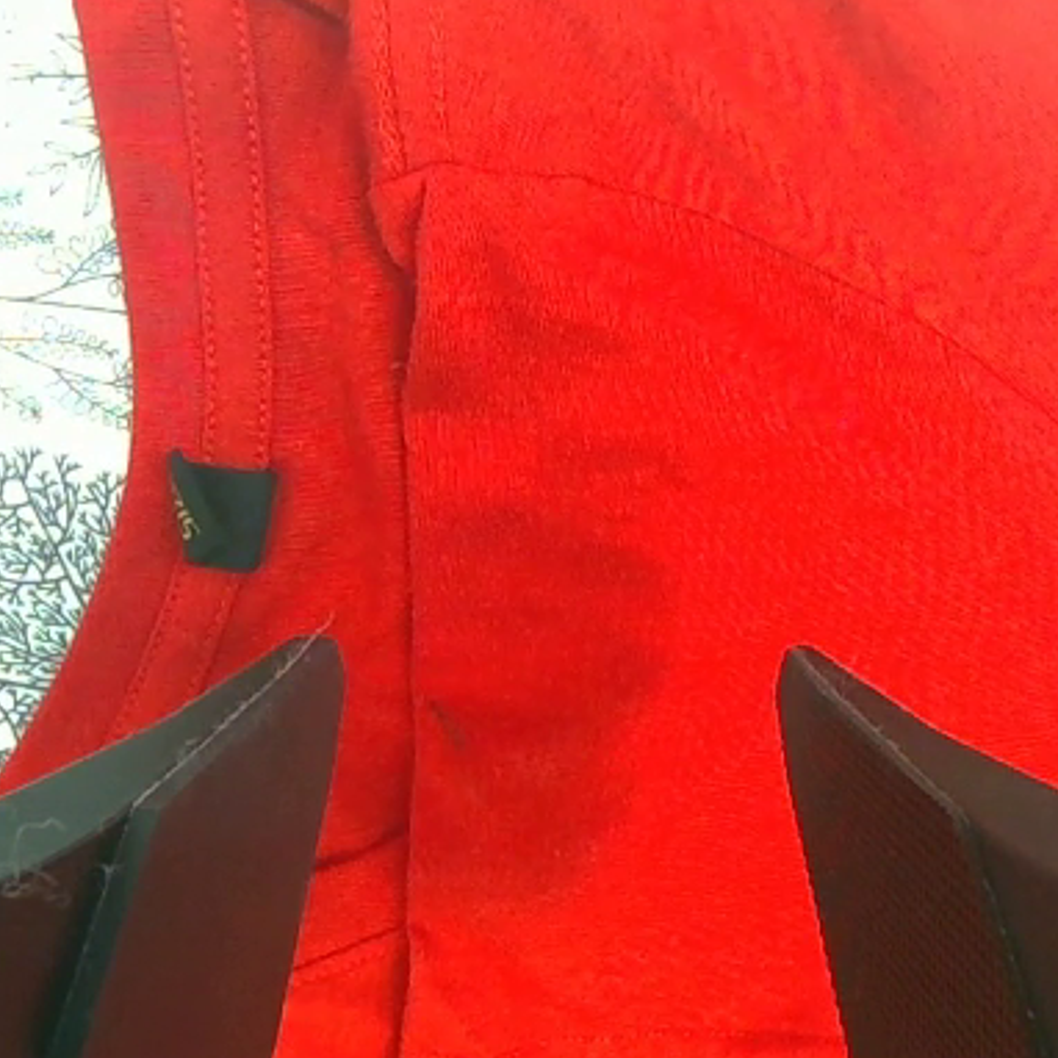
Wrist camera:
The small black label — how wide is it in reality?
A: 6.2 cm B: 12.9 cm C: 3.0 cm D: 1.4 cm
D: 1.4 cm
If I'm looking through this camera, how far away is the red cloth?
A: 9.4 cm B: 16.7 cm
B: 16.7 cm
Need depth of the small black label from the camera.
A: 16.9 cm B: 25.9 cm
A: 16.9 cm
